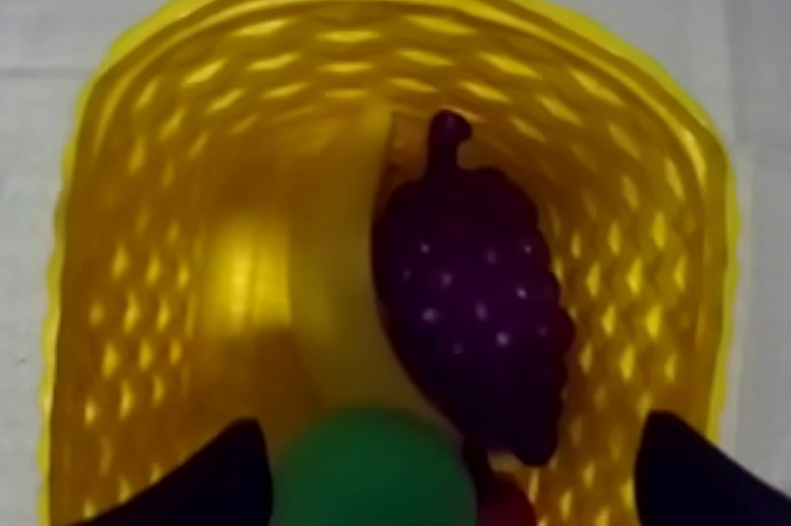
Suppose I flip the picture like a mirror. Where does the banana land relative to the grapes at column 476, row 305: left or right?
right
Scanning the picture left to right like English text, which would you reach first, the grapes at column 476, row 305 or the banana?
the banana
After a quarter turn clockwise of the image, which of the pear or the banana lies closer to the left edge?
the pear
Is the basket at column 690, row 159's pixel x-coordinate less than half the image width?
no
